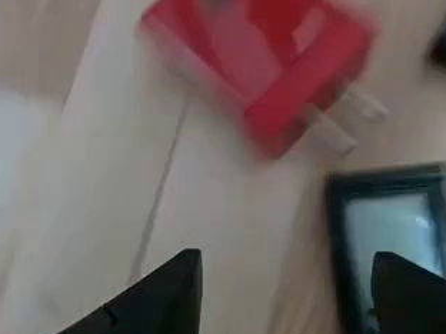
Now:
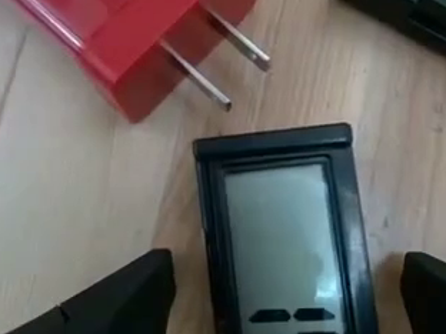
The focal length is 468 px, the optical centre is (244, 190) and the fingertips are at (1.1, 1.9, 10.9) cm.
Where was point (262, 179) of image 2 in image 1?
[376, 204]
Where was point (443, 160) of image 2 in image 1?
out of view
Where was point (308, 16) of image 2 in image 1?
[407, 76]
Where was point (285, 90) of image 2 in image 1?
[389, 136]
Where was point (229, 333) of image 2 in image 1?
[351, 323]
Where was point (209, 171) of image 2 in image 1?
[336, 198]
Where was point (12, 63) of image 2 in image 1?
[178, 121]
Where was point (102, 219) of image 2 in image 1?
[247, 236]
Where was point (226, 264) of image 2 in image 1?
[350, 270]
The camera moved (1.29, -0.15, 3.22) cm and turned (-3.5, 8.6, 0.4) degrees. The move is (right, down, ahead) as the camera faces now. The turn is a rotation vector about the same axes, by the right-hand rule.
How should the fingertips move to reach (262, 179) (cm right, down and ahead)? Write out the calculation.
Match in image 1: (376, 204)
Lens distortion: small
Corrected for the turn = (376, 204) rotated by (3.5, -8.6, -0.4) degrees = (303, 175)
Shift in x = 303 - 262 = 41 px
Pixels from centre = 303 - 244 = 59 px
Depth = (focal length × move right - pixels from centre × move ahead) / shift = (468 × 1.29 - 59 × 3.22) / 41 = (603.72 - 189.98) / 41 = 413.74 / 41 = 10.1 cm
Right of the camera = (x - centre x) × depth / focal length = (262 - 244) × 10.1 / 468 = 0.4 cm
Down from the camera = (y - centre y) × depth / focal length = (179 - 190) × 10.1 / 468 = -0.2 cm
Offset = (right, down, depth) - fingertips = (0.4, -0.2, 10.1) - (1.1, 1.9, 10.9) = (-0.7, -2.1, -0.8) cm
Between the fingers? no
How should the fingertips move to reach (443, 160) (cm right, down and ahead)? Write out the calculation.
Match in image 1: out of view, so can't triangulate
Estimated depth ≈ 11.2 cm
Right of the camera = (x - centre x) × depth / focal length = (443 - 244) × 11.2 / 468 = 4.8 cm
Down from the camera = (y - centre y) × depth / focal length = (160 - 190) × 11.2 / 468 = -0.7 cm
Offset = (right, down, depth) - fingertips = (4.8, -0.7, 11.2) - (1.1, 1.9, 10.9) = (3.7, -2.6, 0.3) cm
Between the fingers? no
